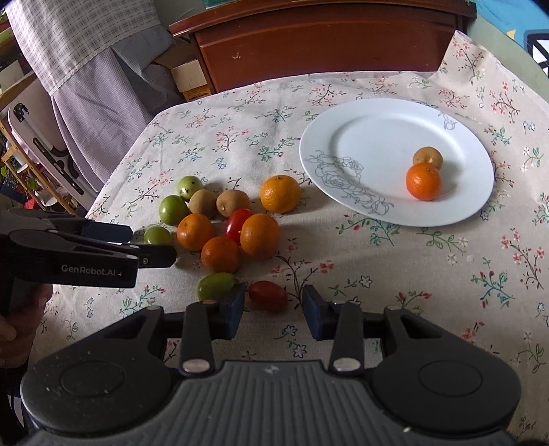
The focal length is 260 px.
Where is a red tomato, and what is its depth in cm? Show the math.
Position in the image: (268, 295)
Endpoints: (263, 311), (272, 282)
Apparent span = sqrt((272 - 263)^2 + (311 - 282)^2) = 30 px
True span ≈ 2.0 cm
Depth = focal length * true span / apparent span = 260 * 2.0 / 30 = 17.3 cm
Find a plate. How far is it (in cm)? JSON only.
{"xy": [343, 137], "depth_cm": 25.8}
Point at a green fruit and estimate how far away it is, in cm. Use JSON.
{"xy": [215, 285], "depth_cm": 17.0}
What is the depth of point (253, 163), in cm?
26.8
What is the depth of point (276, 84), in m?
0.37
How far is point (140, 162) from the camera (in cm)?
34.5
